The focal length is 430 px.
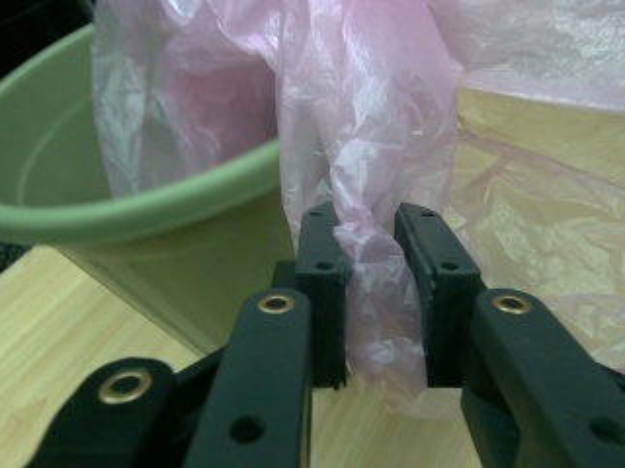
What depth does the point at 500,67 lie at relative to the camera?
12.9cm

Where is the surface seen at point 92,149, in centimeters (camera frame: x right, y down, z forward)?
(-13.3, -5.2, 26.4)

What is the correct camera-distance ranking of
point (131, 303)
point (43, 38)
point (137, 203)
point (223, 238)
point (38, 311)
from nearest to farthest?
point (137, 203), point (223, 238), point (131, 303), point (38, 311), point (43, 38)

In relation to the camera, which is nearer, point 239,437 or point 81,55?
point 239,437

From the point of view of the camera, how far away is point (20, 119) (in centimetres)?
22.7

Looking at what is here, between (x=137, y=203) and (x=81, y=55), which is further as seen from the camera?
(x=81, y=55)

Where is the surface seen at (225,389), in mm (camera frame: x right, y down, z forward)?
(-11, 20, 55)

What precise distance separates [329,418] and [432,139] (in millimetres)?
211

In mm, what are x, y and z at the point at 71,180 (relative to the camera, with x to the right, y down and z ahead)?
(-137, -31, 247)

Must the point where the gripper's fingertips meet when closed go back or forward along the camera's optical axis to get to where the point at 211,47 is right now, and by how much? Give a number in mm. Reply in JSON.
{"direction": "forward", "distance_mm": 28}

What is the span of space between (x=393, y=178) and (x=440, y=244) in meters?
0.02

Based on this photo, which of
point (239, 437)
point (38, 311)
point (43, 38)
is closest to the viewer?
point (239, 437)

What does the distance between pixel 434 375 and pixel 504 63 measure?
0.332ft

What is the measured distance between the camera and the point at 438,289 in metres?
0.08

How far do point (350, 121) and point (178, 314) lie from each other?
0.411 feet

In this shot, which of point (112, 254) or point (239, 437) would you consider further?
point (112, 254)

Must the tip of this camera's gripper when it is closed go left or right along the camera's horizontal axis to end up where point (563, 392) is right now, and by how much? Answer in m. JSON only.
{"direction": "right", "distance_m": 0.017}

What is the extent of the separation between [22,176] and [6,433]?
0.22 metres

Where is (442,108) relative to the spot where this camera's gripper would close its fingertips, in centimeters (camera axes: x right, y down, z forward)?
(2.0, -4.2, 0.0)

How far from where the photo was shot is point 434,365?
0.269ft

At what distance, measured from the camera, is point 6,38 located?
5.518 ft

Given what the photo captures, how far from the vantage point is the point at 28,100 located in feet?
0.77

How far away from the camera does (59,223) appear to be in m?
0.13

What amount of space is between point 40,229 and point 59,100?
0.503ft

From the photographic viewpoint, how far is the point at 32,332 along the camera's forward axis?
385 millimetres

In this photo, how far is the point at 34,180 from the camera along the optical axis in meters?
0.22

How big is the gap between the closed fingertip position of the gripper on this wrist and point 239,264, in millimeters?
62
